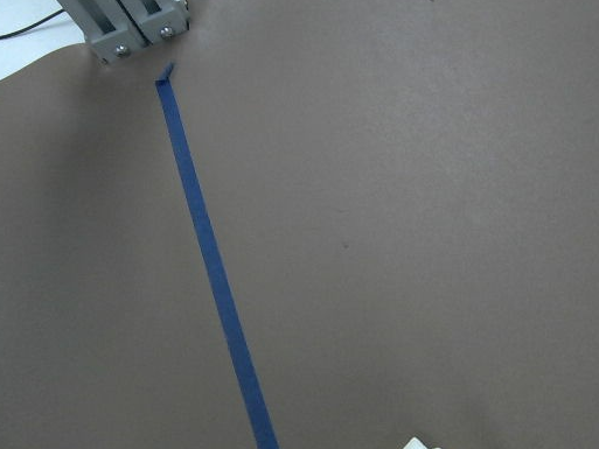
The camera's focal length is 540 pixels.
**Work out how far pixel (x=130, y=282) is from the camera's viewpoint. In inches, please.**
Depth: 12.6 in.

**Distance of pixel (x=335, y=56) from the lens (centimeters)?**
34.7 cm from the camera.

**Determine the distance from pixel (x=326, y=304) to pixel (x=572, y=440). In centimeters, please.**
Roughly 13.3 cm.

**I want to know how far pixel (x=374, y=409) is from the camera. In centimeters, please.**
Depth: 26.7 cm.

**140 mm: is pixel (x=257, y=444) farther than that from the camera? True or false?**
True.

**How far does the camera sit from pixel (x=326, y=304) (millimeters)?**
Roughly 290 mm from the viewpoint.

